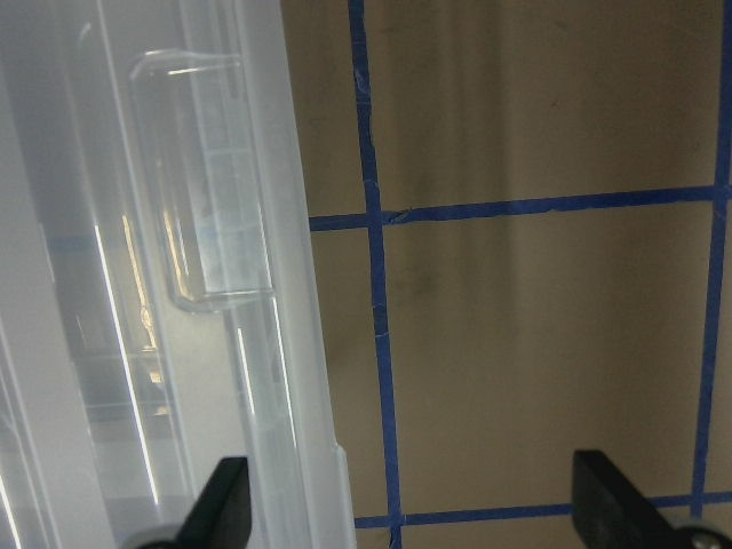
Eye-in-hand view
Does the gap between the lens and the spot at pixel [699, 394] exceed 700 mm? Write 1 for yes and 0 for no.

0

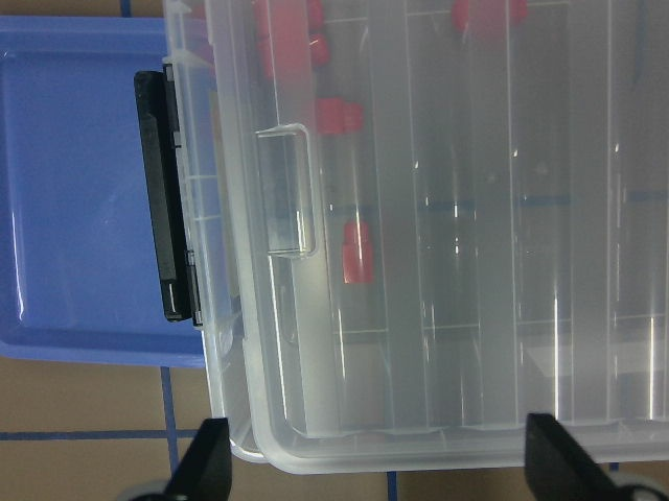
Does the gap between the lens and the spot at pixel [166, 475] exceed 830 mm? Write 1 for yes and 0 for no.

0

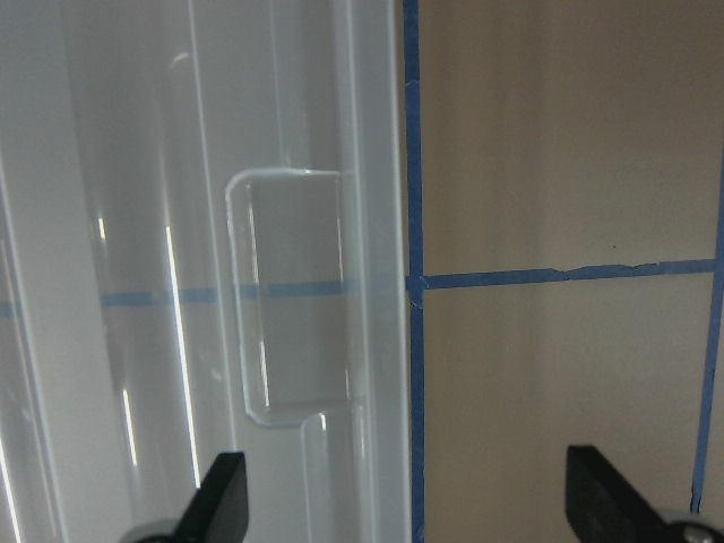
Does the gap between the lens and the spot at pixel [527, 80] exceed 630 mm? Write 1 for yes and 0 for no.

0

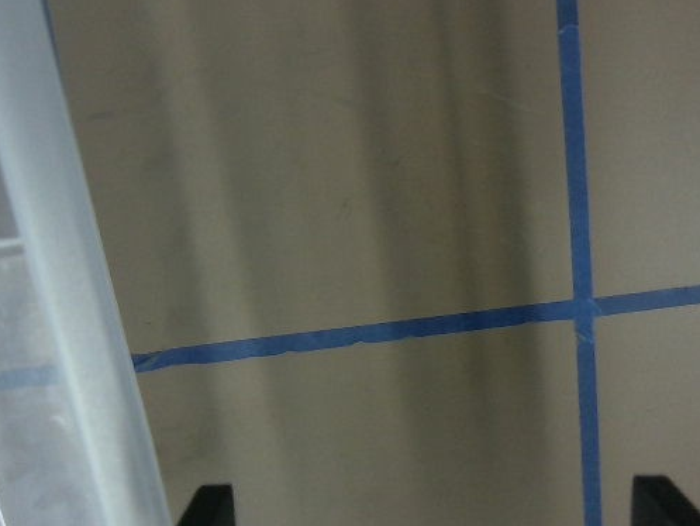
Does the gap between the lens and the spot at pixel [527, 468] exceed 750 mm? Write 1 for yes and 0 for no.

0

